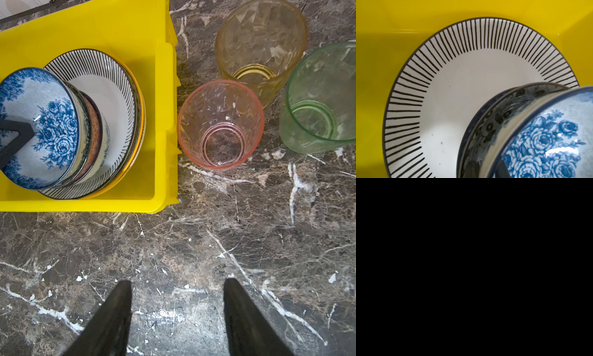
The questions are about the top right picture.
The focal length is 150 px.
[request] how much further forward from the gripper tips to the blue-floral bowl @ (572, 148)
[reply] 2.6 cm
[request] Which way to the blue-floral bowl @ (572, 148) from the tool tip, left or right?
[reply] right
